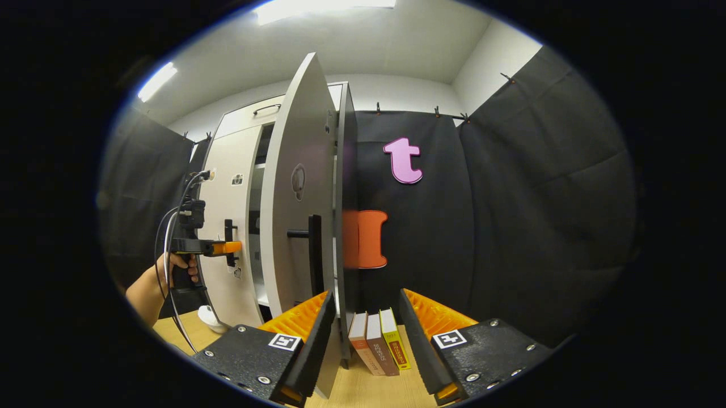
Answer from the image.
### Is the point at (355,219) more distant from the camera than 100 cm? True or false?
false

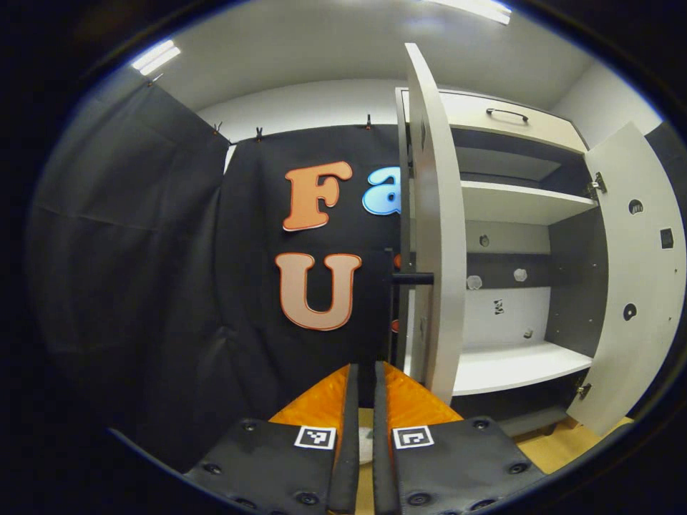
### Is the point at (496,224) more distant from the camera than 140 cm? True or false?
false

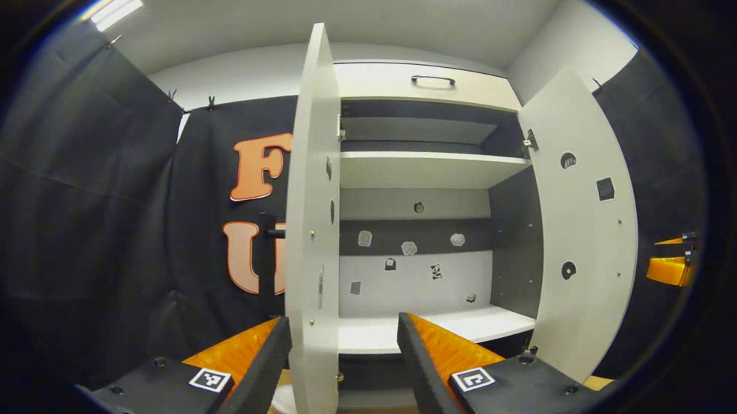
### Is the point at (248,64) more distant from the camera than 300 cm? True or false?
false

